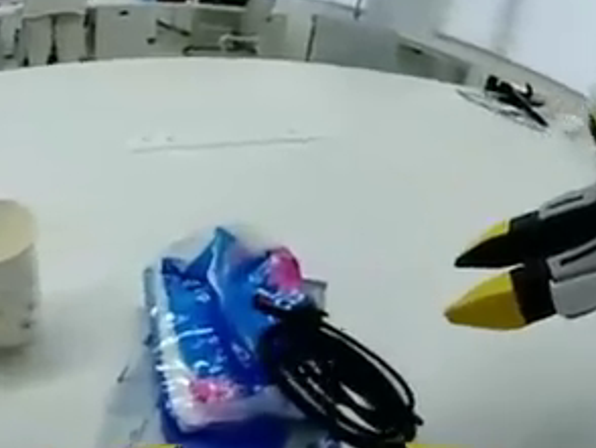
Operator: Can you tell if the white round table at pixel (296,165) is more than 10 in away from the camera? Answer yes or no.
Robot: yes
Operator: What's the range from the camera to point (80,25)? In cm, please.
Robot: It's 236.1 cm away.
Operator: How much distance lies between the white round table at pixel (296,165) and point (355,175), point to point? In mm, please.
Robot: Roughly 80 mm.
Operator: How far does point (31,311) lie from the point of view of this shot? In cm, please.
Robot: 23.1 cm, roughly.
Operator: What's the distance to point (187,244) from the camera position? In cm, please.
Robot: I'd estimate 29.4 cm.
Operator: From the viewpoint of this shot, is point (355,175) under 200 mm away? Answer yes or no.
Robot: no
